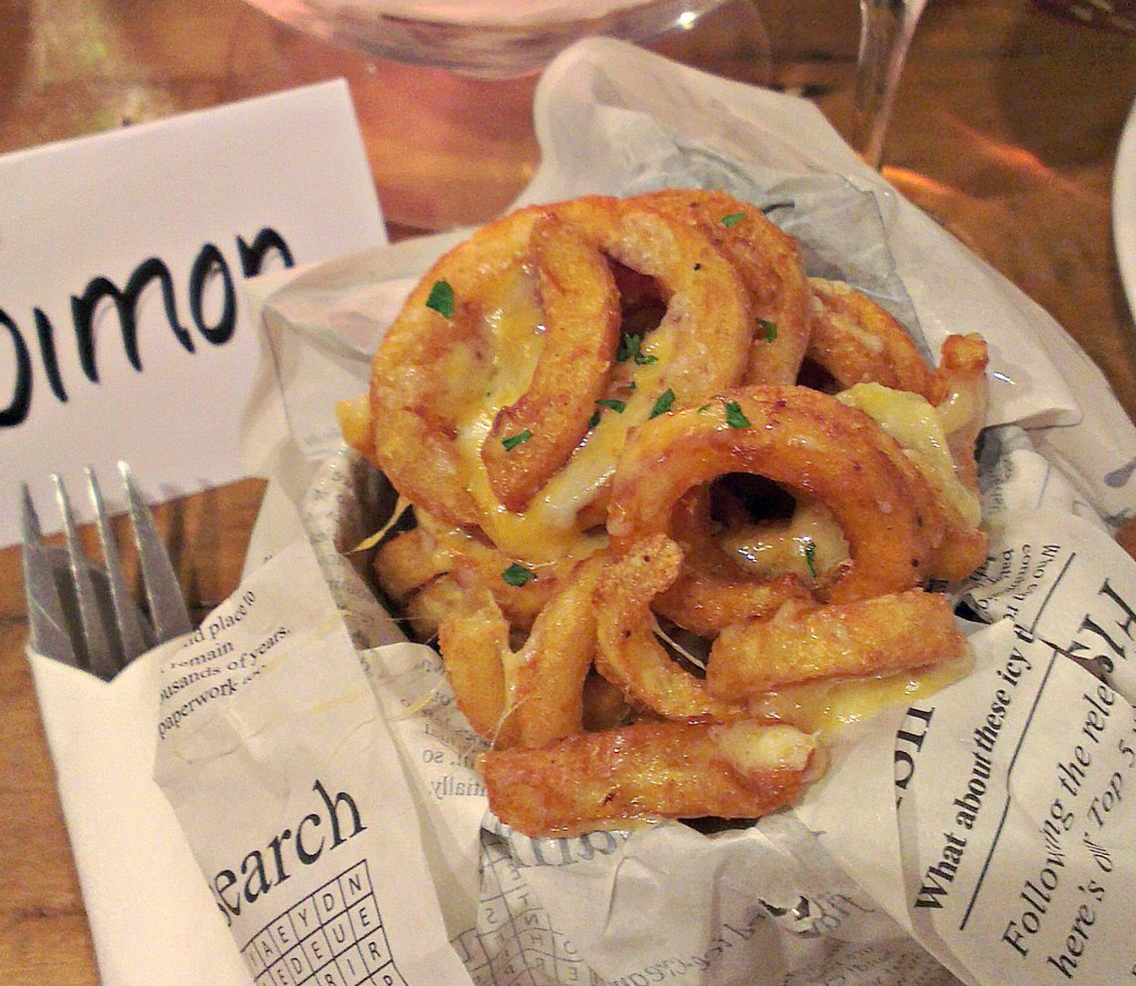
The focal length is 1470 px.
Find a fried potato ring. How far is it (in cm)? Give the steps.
Location: (473, 367)
Edge pixels: (394, 483), (711, 244)
Size in the image = √((711 − 394)² + (483 − 244)²) = 397 px
Actual size ≈ 6.4 cm
Distance = focal length × actual size ÷ size in the image = 1470 × 6.4 ÷ 397 = 23.7 cm
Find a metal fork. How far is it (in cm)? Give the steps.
Location: (98, 592)
Edge pixels: (57, 476), (123, 667)
Size in the image = √((123 − 57)² + (667 − 476)²) = 202 px
Actual size ≈ 3.8 cm
Distance = focal length × actual size ÷ size in the image = 1470 × 3.8 ÷ 202 = 27.7 cm
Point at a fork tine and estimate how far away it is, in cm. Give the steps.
Location: (85, 593)
Edge pixels: (56, 475), (105, 679)
Size in the image = √((105 − 56)² + (679 − 475)²) = 210 px
Actual size ≈ 3.9 cm
Distance = focal length × actual size ÷ size in the image = 1470 × 3.9 ÷ 210 = 27.3 cm
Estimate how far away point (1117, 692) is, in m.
0.212
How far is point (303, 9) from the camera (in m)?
0.320
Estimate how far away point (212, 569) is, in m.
0.296
